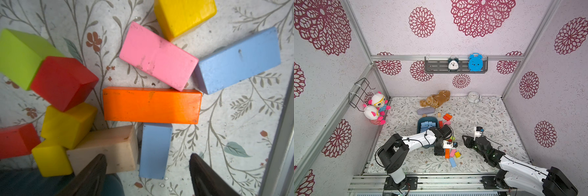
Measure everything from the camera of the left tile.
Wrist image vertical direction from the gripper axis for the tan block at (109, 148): Up
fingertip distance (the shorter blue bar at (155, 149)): 18 mm
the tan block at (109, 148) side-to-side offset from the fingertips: Left by 34 mm
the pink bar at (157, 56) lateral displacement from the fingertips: Right by 6 mm
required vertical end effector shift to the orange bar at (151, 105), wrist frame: Up by 36 mm
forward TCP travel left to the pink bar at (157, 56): 33 mm
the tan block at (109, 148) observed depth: 93 mm
